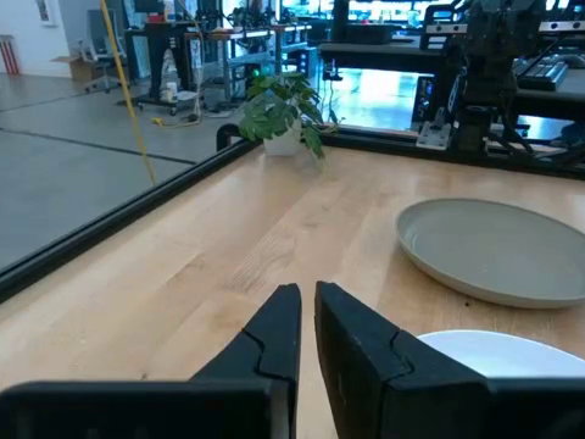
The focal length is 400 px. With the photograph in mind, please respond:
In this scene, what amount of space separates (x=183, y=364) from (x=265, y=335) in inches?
9.37

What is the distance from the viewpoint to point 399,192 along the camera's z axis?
0.57 metres

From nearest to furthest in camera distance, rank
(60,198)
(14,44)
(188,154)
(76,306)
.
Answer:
(76,306) < (60,198) < (188,154) < (14,44)

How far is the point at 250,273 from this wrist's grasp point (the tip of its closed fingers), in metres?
0.28

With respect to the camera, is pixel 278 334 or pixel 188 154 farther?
pixel 188 154

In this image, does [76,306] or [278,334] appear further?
[76,306]

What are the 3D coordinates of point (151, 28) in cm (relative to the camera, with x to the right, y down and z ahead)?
(-123.4, -166.7, 336.9)

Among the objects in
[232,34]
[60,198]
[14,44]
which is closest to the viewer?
[60,198]

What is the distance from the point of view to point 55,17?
409.7 centimetres

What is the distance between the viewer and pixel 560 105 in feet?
2.98

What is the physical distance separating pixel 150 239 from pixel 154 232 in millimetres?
16

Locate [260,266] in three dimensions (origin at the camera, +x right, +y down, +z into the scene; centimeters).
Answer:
(-3.3, 4.7, 39.4)

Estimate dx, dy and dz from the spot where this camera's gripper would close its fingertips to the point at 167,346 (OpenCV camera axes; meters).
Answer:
(-0.099, 0.078, 0.186)

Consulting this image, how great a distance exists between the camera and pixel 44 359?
0.28 m

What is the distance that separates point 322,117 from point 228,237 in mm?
337

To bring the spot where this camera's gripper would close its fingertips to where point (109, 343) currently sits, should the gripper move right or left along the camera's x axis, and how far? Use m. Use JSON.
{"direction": "left", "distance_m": 0.146}

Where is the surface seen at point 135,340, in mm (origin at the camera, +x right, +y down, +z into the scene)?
(-123, 95, 299)

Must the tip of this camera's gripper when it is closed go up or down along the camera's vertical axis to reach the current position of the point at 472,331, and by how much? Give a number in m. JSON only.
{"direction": "down", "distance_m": 0.063}

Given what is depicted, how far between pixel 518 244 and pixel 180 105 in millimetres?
3556

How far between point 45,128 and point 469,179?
3.52 m

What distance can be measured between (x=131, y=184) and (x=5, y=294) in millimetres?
2062

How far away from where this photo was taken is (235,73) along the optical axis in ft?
11.88

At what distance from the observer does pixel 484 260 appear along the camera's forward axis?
1.358 ft

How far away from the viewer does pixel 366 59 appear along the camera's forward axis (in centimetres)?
109.8

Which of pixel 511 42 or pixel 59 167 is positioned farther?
pixel 59 167

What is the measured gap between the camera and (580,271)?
39.0cm

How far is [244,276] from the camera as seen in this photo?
14.90 inches
